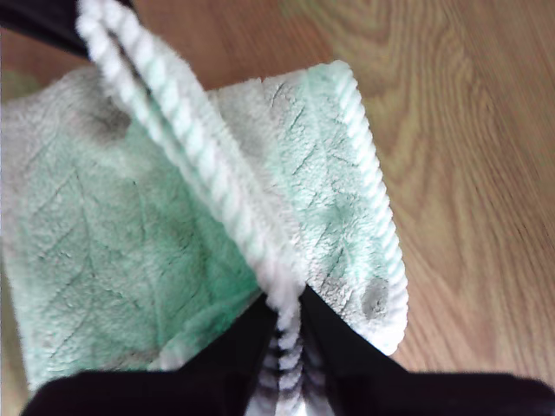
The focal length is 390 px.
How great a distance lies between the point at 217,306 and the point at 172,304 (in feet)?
0.059

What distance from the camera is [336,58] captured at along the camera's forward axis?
0.653ft

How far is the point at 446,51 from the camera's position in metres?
0.205

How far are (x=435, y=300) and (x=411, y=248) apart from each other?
0.026 meters

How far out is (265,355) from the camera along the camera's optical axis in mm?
89

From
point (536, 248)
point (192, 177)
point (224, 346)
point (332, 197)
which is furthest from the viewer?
point (536, 248)

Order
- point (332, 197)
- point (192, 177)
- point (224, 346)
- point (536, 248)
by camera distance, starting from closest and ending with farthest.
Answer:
point (224, 346)
point (192, 177)
point (332, 197)
point (536, 248)

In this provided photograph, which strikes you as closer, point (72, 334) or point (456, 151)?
point (72, 334)

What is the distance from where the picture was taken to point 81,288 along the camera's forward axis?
13.4 centimetres

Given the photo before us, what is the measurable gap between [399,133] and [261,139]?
0.074 meters

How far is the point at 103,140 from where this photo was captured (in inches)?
5.43

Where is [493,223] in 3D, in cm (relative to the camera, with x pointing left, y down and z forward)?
(-10.2, 0.6, 19.2)

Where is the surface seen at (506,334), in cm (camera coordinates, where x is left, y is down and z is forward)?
(-10.3, 5.8, 18.3)

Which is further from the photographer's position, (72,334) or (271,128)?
(271,128)

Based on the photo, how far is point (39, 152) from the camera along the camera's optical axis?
0.451 feet

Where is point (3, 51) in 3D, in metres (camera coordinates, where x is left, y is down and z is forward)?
(0.132, -0.075, 0.184)

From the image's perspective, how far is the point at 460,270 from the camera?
0.186 meters

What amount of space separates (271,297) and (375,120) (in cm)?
12.5

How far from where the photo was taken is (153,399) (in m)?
0.053

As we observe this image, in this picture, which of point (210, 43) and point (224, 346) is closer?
point (224, 346)

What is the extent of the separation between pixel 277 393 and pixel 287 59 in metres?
0.154

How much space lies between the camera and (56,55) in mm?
186

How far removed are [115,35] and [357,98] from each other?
0.314 feet
